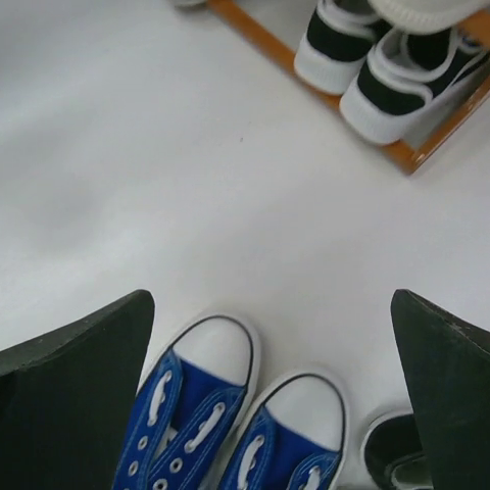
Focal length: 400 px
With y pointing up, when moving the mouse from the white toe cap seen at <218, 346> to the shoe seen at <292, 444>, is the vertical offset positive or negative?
Negative
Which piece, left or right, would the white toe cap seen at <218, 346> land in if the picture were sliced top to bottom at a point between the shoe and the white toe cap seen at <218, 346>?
Left
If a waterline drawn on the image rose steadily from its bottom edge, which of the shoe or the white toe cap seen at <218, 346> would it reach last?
The white toe cap
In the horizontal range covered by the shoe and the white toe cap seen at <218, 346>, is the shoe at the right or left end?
Right
